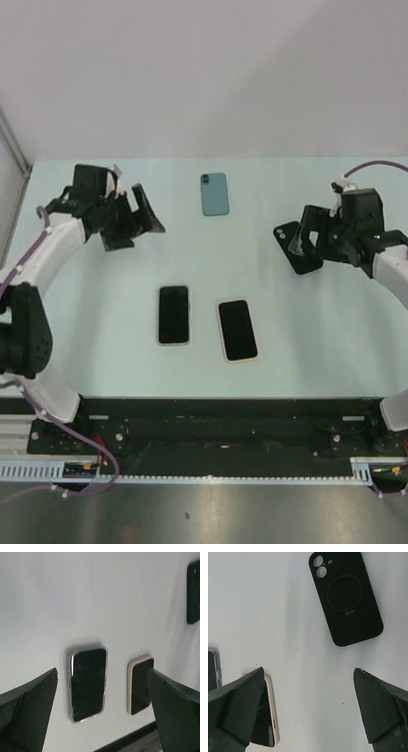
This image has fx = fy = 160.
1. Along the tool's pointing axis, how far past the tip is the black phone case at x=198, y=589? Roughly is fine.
30cm
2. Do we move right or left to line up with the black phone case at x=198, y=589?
right
